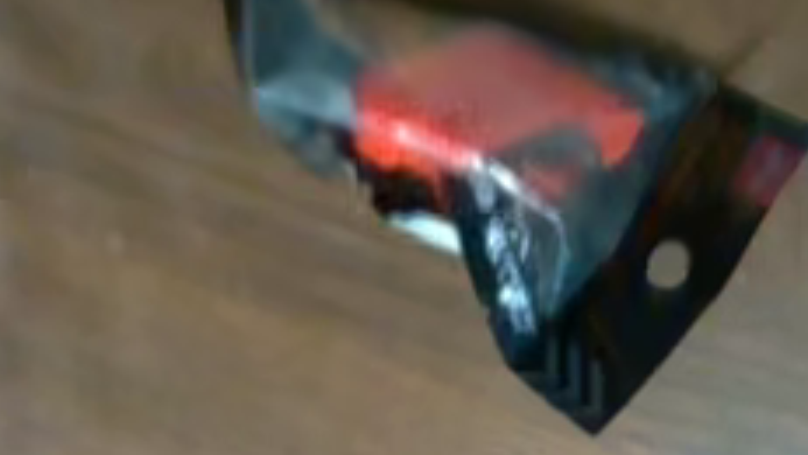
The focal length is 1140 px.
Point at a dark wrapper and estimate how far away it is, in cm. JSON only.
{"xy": [578, 166], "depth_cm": 23.5}
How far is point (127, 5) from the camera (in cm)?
25.2
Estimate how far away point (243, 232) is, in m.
0.269
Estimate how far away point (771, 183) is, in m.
0.235
